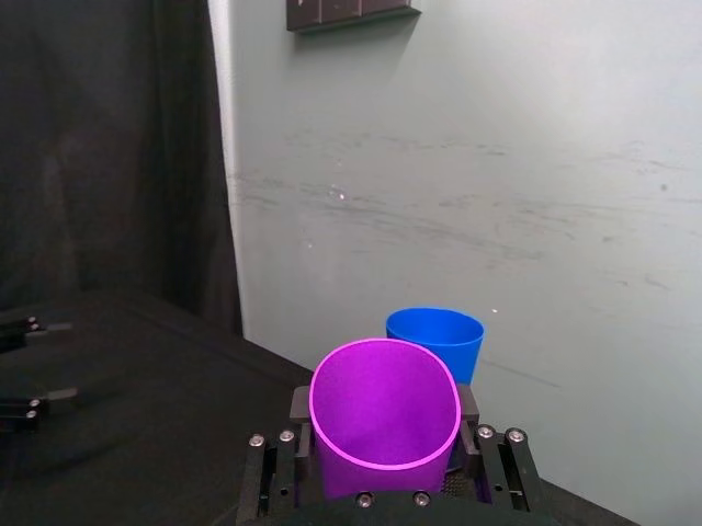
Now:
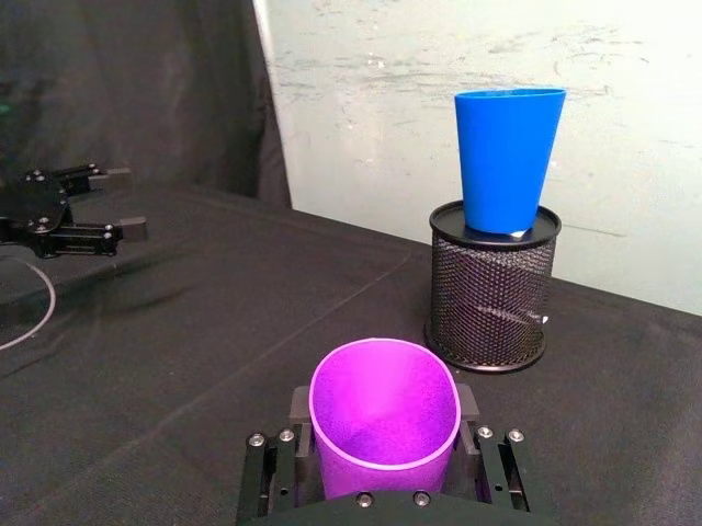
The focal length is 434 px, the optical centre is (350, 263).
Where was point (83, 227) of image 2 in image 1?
[6, 403]
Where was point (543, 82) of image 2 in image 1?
[485, 239]
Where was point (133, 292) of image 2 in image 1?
[57, 444]
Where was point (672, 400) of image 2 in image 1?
out of view
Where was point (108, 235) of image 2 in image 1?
[31, 413]
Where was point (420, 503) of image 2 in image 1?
on the gripper
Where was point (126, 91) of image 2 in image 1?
[90, 200]
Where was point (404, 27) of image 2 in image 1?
[364, 170]
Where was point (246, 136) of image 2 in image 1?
[207, 243]
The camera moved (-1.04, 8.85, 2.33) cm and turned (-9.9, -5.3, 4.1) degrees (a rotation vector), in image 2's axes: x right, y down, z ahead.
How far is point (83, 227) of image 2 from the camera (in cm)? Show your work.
In image 1: (6, 403)
Lens distortion: small
With the camera's turn undone = (6, 403) rotated by (9.9, 5.3, -4.1) degrees = (86, 338)
Parallax in y = 338 - 227 = 111 px
Pixels from centre = 338 - 263 = 75 px
Depth = (focal length * move down - pixels from centre * move ahead) / parallax = (434 * 8.85 - 75 * 2.33) / 111 = (3840.9 - 174.75) / 111 = 3666.15 / 111 = 33.0 cm
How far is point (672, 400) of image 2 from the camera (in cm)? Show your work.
In image 1: out of view, so can't triangulate
Depth by eye ~ 26.6 cm
